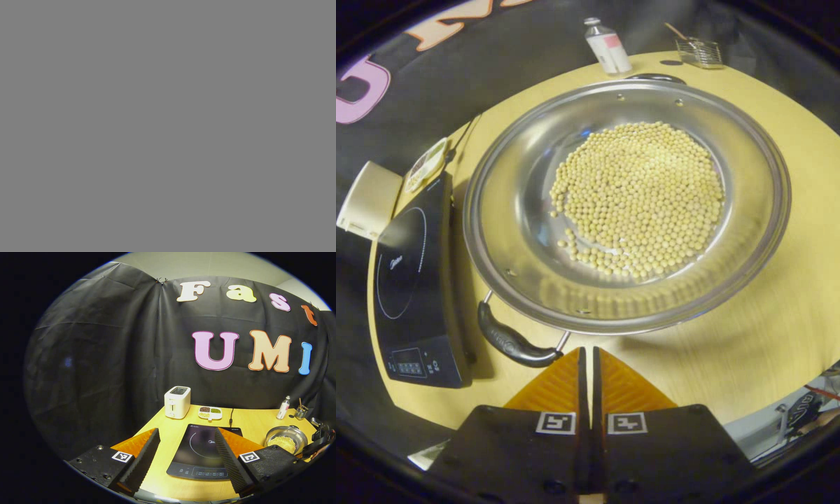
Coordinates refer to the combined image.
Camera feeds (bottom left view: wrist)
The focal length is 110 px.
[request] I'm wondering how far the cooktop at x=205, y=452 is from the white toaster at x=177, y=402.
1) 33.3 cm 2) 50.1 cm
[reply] 1) 33.3 cm
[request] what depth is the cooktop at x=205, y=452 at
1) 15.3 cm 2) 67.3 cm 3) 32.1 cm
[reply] 3) 32.1 cm
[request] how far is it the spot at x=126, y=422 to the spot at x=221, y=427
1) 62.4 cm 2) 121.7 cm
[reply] 1) 62.4 cm
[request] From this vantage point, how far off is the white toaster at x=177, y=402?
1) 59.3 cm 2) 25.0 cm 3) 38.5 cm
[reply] 1) 59.3 cm
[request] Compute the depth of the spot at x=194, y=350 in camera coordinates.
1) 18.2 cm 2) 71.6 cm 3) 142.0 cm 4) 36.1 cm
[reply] 2) 71.6 cm
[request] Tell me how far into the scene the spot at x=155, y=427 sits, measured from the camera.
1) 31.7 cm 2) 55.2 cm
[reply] 2) 55.2 cm
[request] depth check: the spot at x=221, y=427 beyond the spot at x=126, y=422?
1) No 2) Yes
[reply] 1) No
